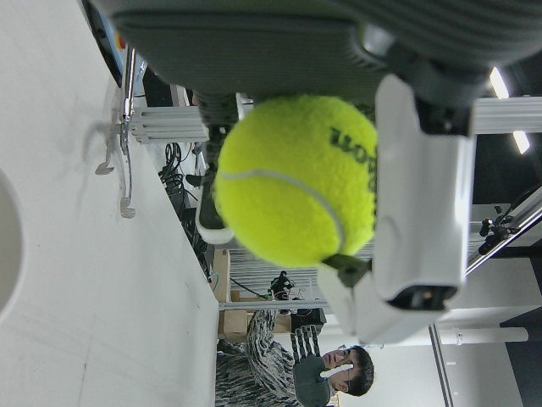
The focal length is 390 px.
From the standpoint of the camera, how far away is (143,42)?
0.09 metres

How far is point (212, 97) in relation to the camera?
0.486ft

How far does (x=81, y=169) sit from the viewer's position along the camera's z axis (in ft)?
1.61

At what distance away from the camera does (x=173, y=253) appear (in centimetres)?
93.7

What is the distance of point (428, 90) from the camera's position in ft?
0.24

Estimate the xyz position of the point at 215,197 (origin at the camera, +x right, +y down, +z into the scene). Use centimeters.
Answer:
(-2.3, -0.2, 15.6)

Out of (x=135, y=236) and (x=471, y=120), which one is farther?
(x=135, y=236)

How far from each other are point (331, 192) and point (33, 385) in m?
0.41

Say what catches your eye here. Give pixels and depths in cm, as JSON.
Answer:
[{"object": "ball", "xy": [297, 178], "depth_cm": 10.9}]

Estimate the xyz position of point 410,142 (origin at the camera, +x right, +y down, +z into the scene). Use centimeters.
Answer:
(2.8, -1.2, 7.8)

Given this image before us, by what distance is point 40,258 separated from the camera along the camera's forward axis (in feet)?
1.31

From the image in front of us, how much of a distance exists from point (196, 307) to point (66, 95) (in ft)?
2.87

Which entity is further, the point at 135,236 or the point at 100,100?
the point at 135,236

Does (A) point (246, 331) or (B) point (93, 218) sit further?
(A) point (246, 331)

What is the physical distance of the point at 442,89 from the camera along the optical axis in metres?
0.07

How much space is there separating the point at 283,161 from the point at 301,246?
25 millimetres

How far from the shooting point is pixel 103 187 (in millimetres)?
554

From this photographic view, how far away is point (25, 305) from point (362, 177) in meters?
0.39
